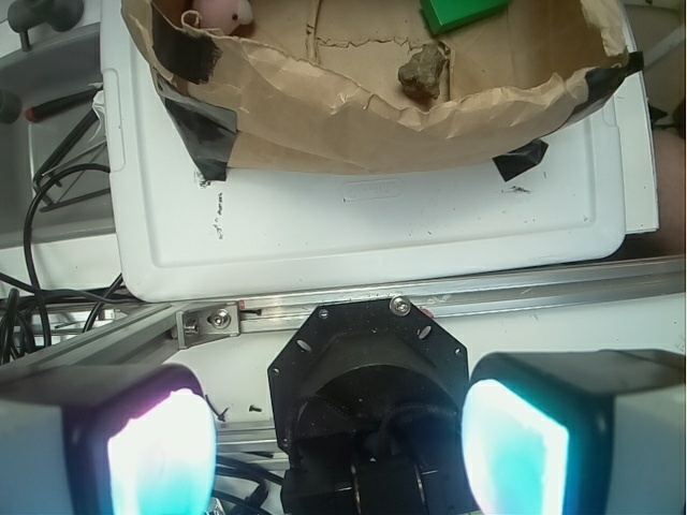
<question>Could you estimate how far the point at 418,65 is from the camera? Tell me briefly.</question>
<answer>Estimated at 23.3 cm.</answer>
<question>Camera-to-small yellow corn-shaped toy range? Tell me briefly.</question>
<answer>I don't see a small yellow corn-shaped toy.</answer>
<question>Locate the rock and estimate the distance from the camera (cm).</question>
<answer>421,72, 23.1 cm</answer>
